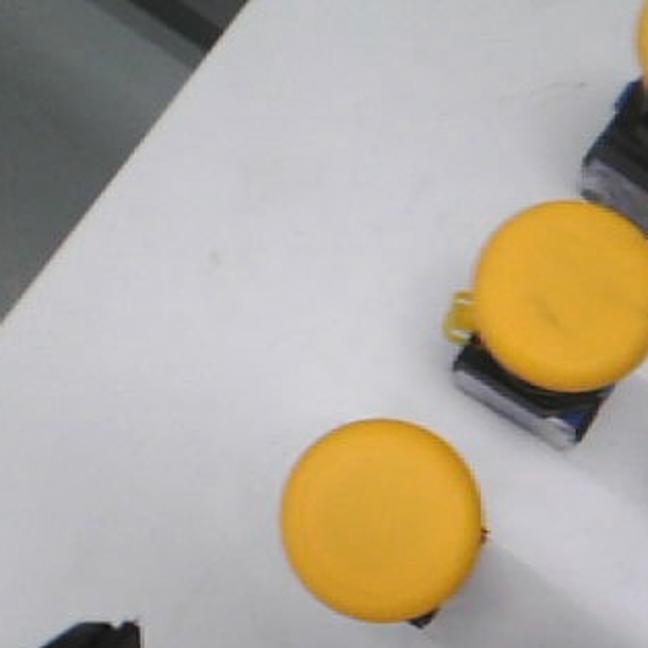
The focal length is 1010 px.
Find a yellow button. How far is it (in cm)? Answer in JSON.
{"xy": [380, 500], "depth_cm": 18.7}
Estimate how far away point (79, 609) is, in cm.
25.7
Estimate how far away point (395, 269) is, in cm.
27.2
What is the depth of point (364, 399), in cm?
26.7
